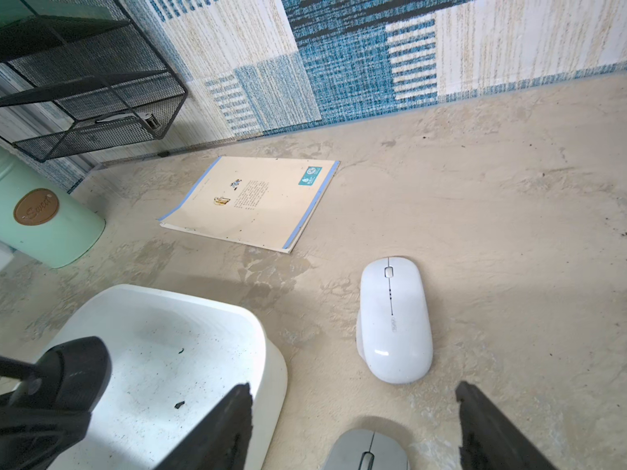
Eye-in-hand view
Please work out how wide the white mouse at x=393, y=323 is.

around 61 millimeters

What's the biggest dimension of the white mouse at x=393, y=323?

around 109 millimeters

